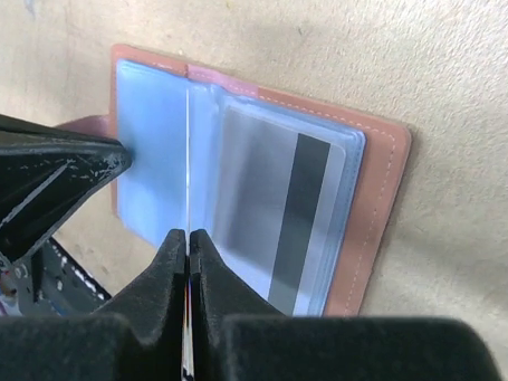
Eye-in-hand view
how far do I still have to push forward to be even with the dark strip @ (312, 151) Roughly 0.026 metres
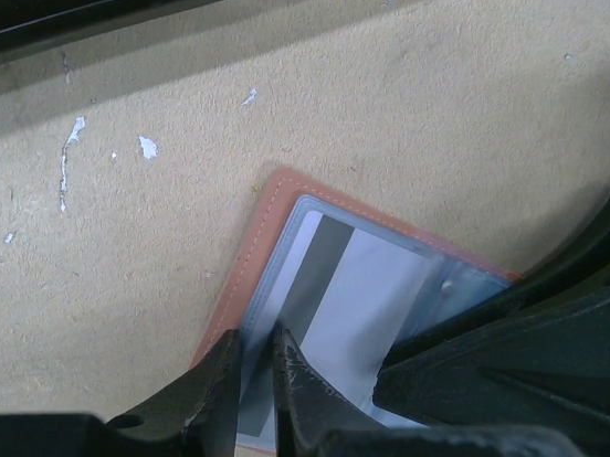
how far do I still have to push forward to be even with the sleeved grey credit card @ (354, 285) Roughly 0.020 metres
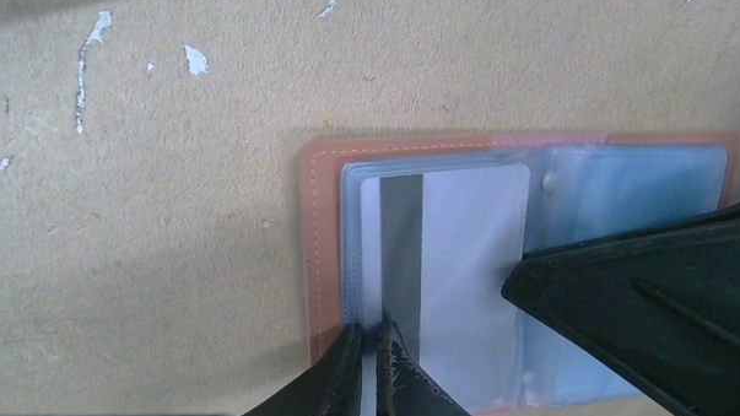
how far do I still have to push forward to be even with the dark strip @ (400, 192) Roughly 0.026 metres
